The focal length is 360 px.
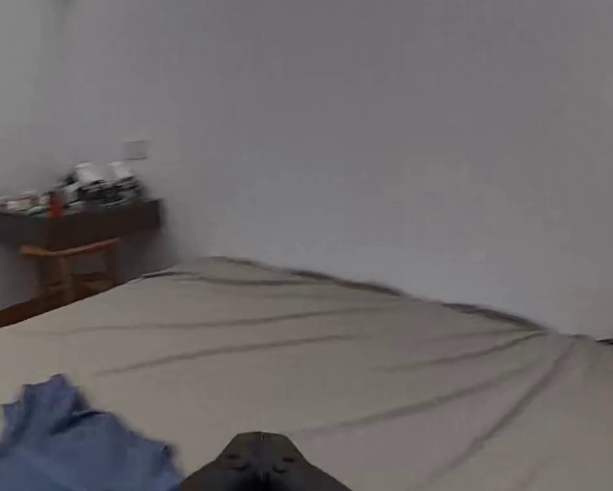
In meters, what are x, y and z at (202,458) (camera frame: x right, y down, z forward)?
(-0.149, 0.313, 0.456)

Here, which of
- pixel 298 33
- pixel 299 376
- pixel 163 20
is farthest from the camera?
pixel 163 20

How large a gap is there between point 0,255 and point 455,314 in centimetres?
231.6

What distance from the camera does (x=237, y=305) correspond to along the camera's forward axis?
1.047 metres

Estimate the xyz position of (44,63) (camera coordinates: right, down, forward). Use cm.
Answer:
(-157.4, -121.0, 170.1)

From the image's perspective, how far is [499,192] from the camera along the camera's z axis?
42.52 inches

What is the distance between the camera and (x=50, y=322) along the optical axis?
82.2 centimetres

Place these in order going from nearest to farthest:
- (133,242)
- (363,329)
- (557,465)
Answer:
(557,465) < (363,329) < (133,242)

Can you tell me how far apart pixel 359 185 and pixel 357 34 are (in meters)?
0.547

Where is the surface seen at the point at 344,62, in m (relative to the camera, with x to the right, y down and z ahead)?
(0.147, -0.652, 1.202)

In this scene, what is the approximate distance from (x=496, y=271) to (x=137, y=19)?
1972mm

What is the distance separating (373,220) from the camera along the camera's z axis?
50.07 inches

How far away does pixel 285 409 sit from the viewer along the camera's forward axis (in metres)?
0.595

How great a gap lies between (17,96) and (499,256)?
2.564 m

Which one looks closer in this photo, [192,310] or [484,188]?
[192,310]

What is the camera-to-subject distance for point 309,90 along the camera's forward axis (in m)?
1.272

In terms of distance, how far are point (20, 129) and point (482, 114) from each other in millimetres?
2333

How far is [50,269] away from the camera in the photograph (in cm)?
137.3

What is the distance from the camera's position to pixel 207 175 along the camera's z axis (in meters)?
1.520

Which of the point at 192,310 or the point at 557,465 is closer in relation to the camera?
the point at 557,465

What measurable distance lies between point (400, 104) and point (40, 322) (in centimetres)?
130.6

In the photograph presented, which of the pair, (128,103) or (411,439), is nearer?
(411,439)

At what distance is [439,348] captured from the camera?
86.5cm
